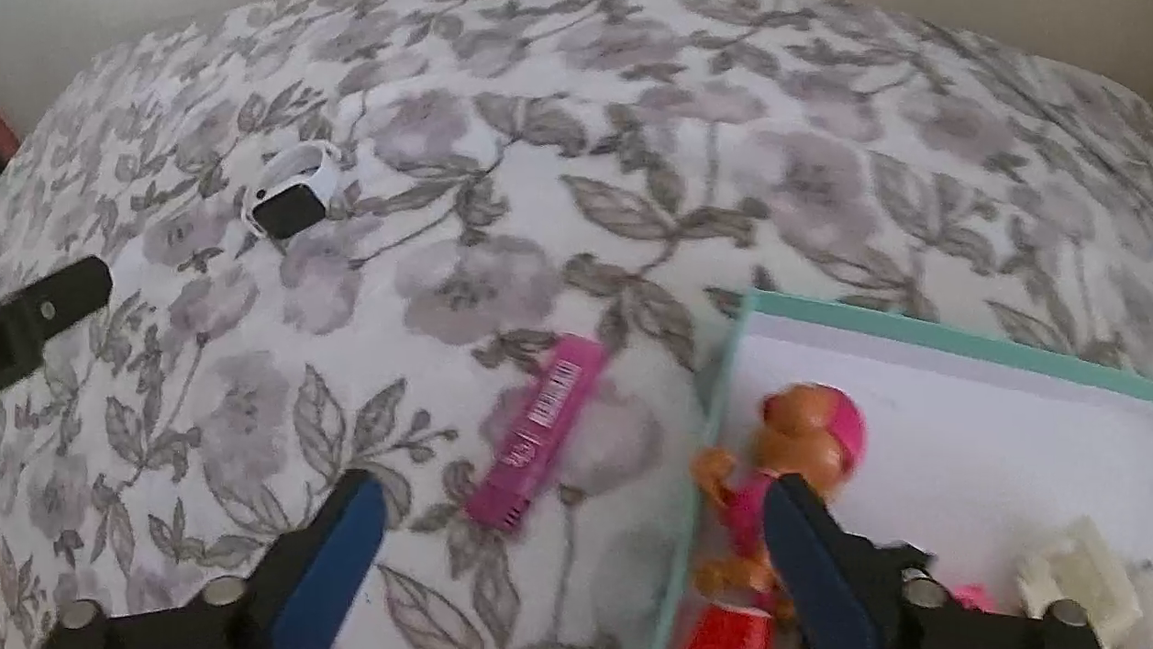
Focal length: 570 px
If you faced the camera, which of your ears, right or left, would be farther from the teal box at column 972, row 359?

Right

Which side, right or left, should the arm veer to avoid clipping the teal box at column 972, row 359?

Left

